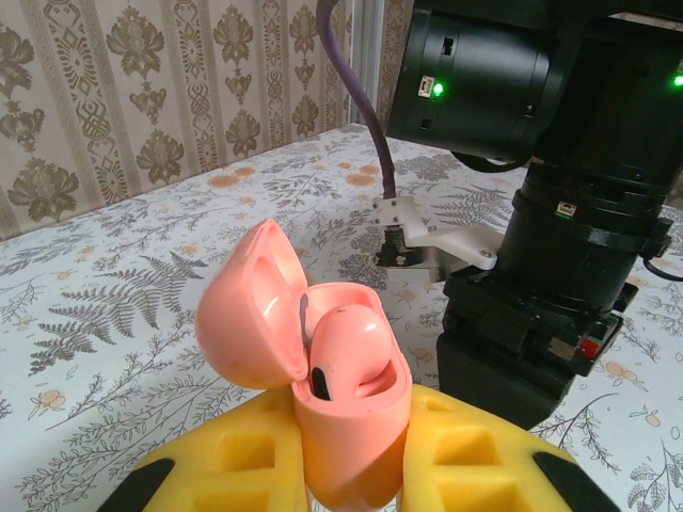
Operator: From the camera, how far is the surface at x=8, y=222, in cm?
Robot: Around 44.0 cm.
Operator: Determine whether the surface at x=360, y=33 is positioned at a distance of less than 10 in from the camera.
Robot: no
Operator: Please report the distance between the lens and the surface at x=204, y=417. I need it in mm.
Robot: 255 mm, roughly.
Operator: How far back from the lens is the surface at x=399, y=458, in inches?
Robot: Its depth is about 2.8 in.
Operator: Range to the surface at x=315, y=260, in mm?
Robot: 402 mm.
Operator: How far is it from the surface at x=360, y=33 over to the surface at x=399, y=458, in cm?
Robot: Close to 81.3 cm.
